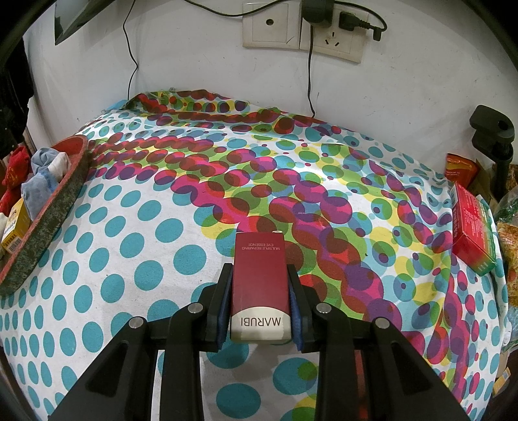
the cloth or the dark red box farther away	The cloth.
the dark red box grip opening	0.029 meters.
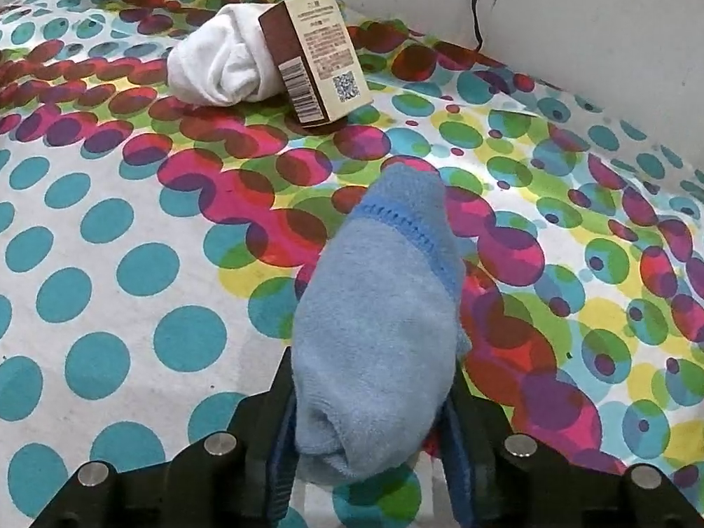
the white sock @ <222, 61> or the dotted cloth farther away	The white sock.
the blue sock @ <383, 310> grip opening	0.035 meters.
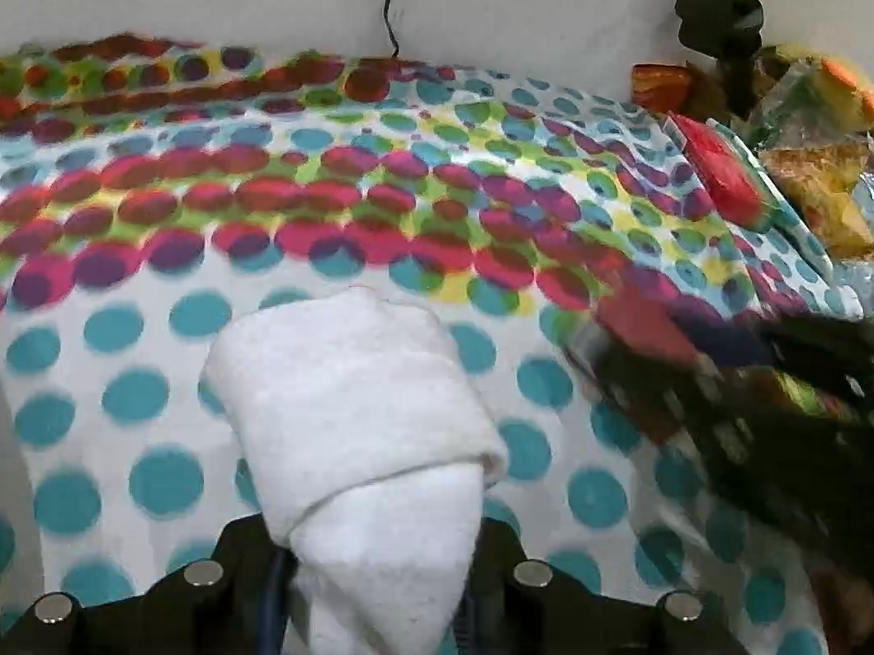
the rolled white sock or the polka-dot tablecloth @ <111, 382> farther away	The polka-dot tablecloth.
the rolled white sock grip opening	0.044 meters.
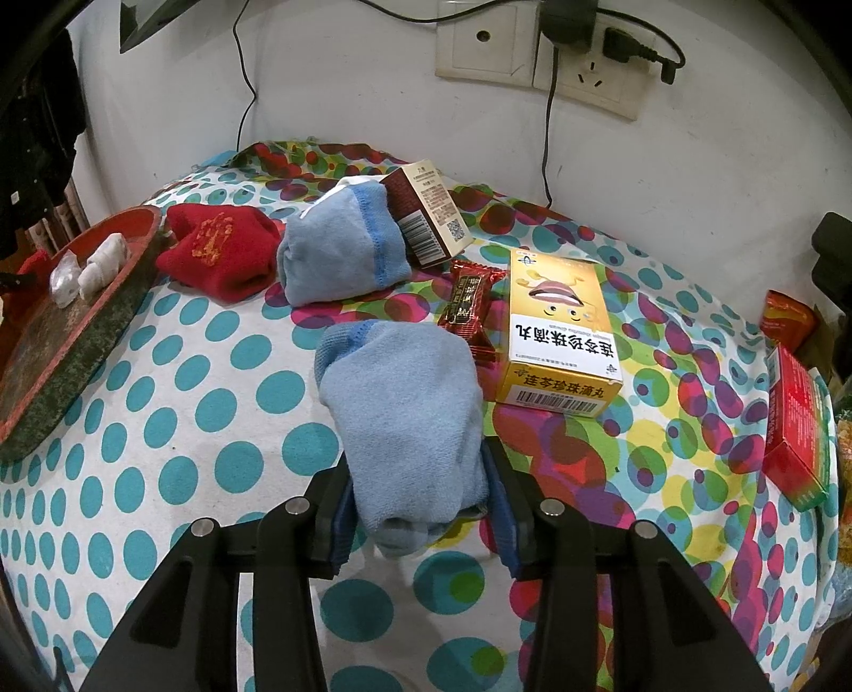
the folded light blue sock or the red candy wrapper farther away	The red candy wrapper.
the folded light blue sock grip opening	0.046 meters.
